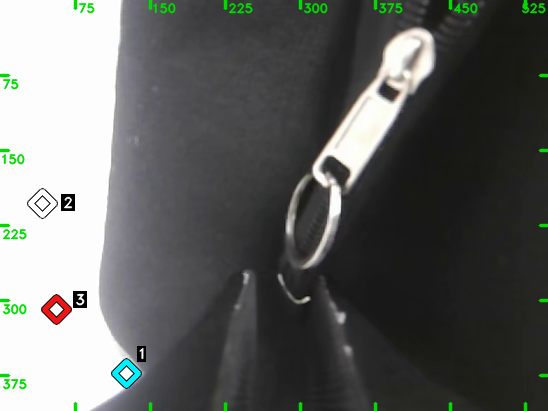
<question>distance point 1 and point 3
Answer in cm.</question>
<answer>3.8</answer>
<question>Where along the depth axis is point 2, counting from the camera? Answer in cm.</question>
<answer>19.5</answer>
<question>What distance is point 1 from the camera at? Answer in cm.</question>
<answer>14.2</answer>
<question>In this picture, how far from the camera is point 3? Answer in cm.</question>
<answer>15.6</answer>
